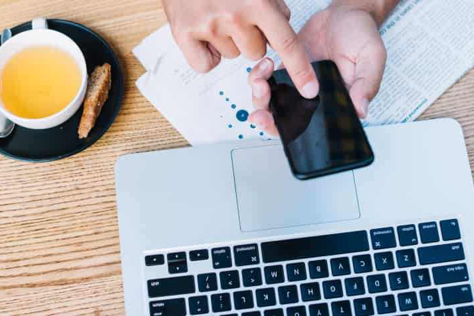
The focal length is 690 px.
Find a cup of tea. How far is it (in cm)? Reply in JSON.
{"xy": [38, 77], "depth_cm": 61.5}
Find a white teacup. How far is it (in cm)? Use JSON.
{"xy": [24, 42], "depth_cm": 62.0}
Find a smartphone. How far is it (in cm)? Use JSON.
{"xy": [318, 124], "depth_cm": 58.3}
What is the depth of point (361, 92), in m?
0.603
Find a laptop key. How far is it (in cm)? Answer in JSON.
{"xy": [314, 246], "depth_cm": 58.9}
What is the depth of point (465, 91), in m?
0.641
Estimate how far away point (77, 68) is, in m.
0.615
